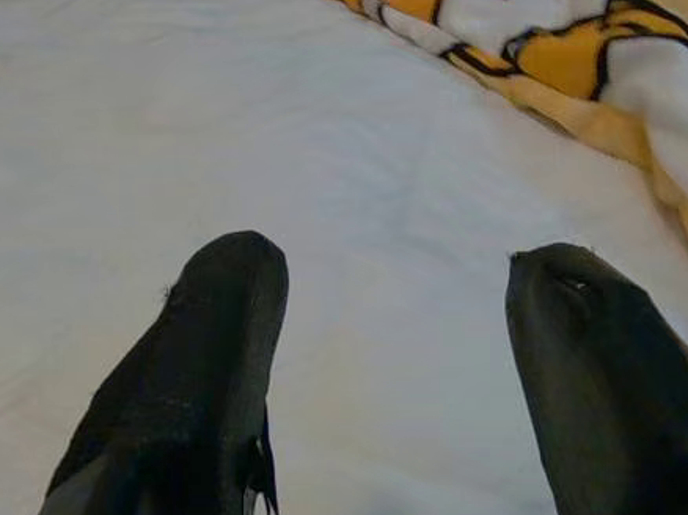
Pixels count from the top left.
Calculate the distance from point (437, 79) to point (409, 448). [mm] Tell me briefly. The straight-line distance between point (437, 79) and point (409, 448) is 245 millimetres.
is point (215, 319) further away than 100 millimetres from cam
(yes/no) No
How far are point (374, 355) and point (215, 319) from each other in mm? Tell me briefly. Point (215, 319) lies at a distance from point (374, 355) of about 216 millimetres.
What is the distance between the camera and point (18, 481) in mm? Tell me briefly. The z-distance from the camera to point (18, 481) is 267 millimetres.
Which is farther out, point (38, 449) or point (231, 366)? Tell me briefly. Of the pair point (38, 449) and point (231, 366), the one farther out is point (38, 449).
